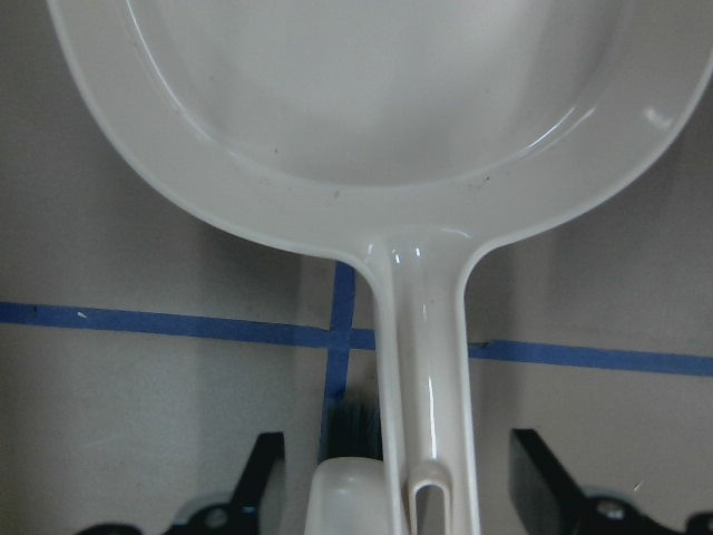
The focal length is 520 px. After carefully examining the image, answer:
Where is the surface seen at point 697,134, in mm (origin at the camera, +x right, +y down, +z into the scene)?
(147, -59, 223)

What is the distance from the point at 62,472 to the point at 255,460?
0.17m

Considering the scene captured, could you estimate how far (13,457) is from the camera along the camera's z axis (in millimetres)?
245

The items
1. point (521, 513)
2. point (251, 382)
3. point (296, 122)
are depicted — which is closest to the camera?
point (521, 513)

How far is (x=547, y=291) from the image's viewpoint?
0.772 feet

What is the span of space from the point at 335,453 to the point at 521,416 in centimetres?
9.1

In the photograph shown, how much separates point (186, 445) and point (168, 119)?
14.9cm

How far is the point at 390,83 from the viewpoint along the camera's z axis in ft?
0.70

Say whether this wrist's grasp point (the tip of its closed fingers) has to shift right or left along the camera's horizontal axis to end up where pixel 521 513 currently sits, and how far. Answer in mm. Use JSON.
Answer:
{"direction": "right", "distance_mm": 33}

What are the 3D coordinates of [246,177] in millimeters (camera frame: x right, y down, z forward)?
(-45, -37, 208)

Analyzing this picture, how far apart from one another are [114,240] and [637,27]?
229mm

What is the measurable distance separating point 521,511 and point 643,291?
0.456 feet

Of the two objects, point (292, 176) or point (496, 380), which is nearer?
point (292, 176)

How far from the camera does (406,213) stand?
20.5 cm

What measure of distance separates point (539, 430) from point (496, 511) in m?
0.05

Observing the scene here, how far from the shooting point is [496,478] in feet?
0.83

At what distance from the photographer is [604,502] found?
108 millimetres

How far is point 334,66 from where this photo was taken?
0.696 feet

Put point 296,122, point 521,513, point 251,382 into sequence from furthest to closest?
point 251,382
point 296,122
point 521,513

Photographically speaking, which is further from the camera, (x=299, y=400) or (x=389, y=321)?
(x=299, y=400)

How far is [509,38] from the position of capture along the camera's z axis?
210 mm

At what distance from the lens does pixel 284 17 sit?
20.8cm

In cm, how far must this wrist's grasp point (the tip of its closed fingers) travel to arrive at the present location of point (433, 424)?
1.5

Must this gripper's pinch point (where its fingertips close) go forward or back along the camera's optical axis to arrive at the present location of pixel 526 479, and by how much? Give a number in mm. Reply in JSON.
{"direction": "back", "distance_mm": 22}

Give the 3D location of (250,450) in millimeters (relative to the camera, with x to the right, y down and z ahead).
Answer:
(-52, 87, 247)

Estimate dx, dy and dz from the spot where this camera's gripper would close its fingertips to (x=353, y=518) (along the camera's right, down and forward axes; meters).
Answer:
(-0.014, 0.037, 0.035)

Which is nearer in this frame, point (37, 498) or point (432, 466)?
point (432, 466)
